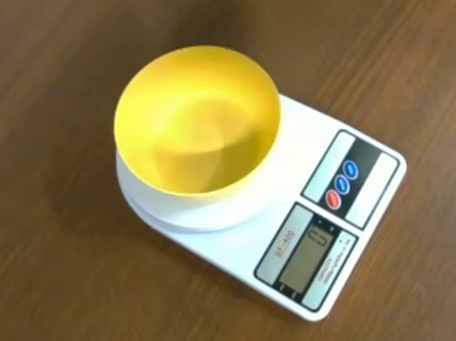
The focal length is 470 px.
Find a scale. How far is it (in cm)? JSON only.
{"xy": [283, 234], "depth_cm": 36.2}
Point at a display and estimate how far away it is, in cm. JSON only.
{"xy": [296, 276], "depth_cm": 35.4}
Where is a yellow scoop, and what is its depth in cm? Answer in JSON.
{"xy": [196, 118], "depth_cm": 37.9}
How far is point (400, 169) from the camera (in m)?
0.375
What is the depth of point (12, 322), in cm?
38.9
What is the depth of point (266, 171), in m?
0.363
